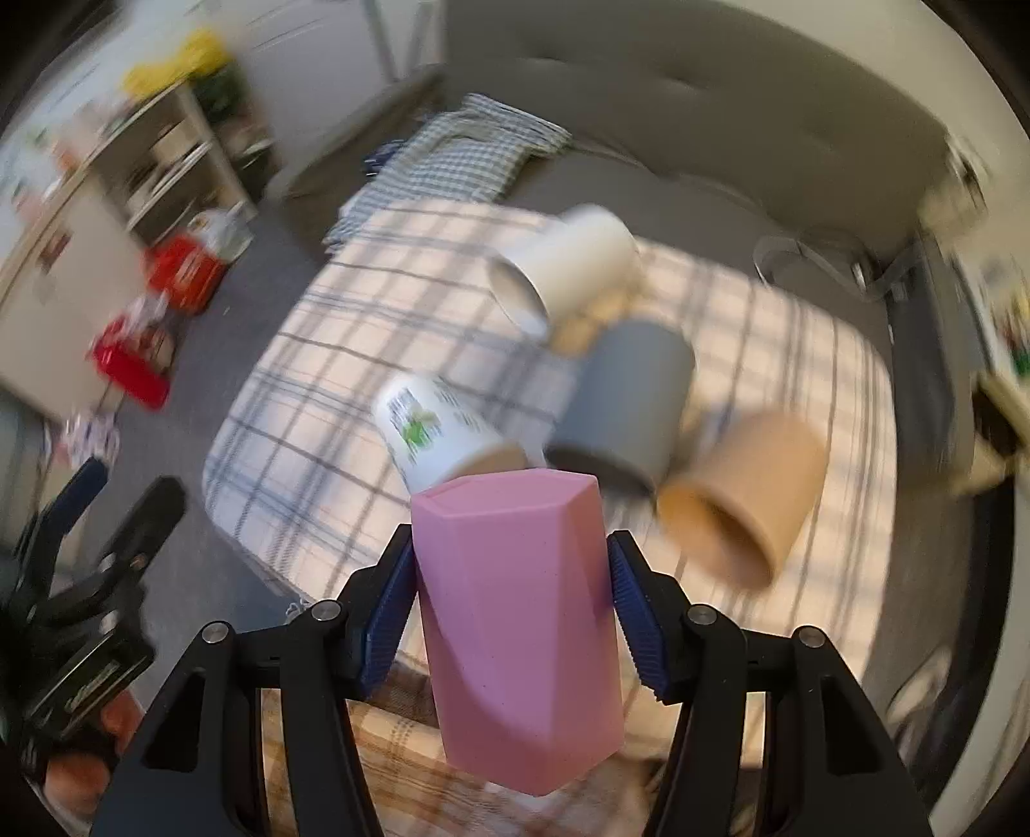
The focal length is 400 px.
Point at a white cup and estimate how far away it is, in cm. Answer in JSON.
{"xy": [548, 274], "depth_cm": 24.7}
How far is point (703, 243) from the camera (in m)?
0.603
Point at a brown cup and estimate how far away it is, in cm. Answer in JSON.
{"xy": [738, 510], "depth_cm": 16.1}
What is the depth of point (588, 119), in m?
0.663
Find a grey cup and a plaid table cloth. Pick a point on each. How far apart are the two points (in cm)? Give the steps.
Grey cup: pixel (617, 431), depth ≈ 19.9 cm
Plaid table cloth: pixel (302, 481), depth ≈ 26.9 cm
Difference in the image plane ≈ 21.7 cm
Depth difference = 26.9 − 19.9 = 7.0 cm
Total distance = √(difference in the image plane² + depth difference²) = √(21.7² + 7.0²) = 22.8 cm
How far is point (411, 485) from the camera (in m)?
0.209
